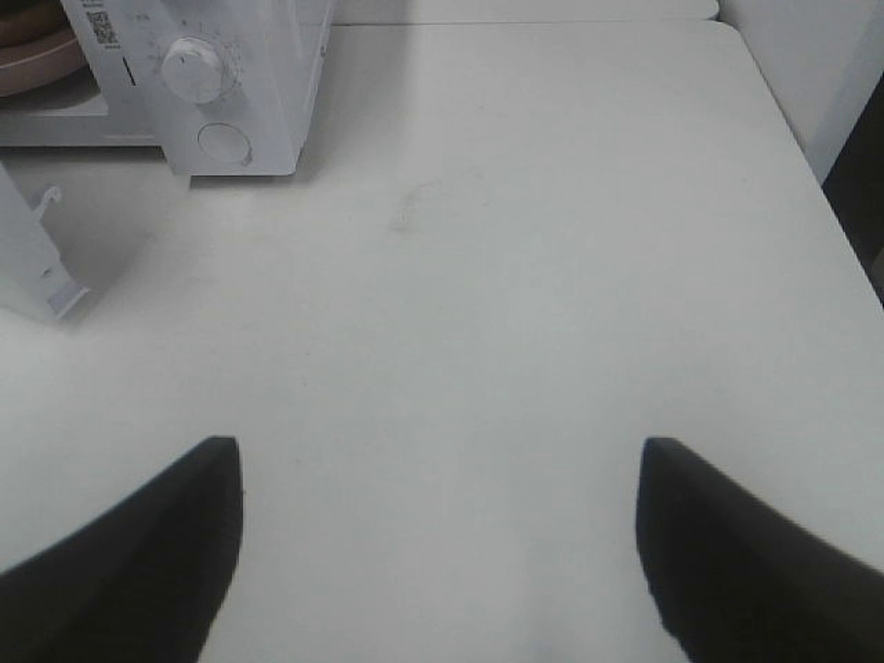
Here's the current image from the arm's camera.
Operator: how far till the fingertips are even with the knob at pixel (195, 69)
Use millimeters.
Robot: Approx. 356 millimeters
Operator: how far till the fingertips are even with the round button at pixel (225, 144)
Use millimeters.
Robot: Approx. 405 millimeters
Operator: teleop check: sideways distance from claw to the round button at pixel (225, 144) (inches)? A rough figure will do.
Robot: Left: 6 inches
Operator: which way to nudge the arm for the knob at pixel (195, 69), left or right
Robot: Left
